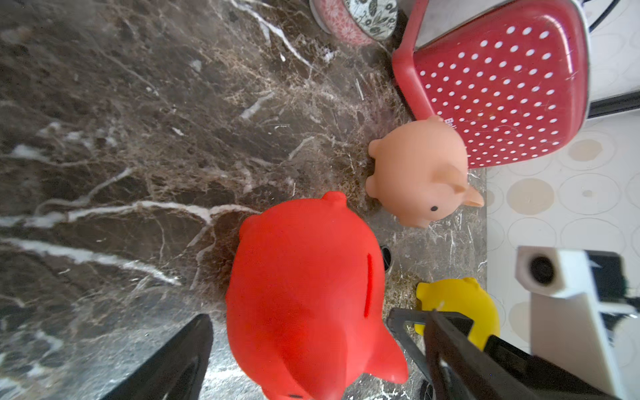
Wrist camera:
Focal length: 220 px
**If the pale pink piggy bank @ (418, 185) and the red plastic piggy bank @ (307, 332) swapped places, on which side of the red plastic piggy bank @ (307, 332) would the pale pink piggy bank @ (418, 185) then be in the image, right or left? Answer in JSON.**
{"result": "left"}

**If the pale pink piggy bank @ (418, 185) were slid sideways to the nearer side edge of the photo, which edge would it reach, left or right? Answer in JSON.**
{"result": "right"}

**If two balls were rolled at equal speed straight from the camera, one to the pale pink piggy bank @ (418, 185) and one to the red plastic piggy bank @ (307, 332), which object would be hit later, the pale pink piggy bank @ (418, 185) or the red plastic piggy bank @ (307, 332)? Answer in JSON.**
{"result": "the pale pink piggy bank"}

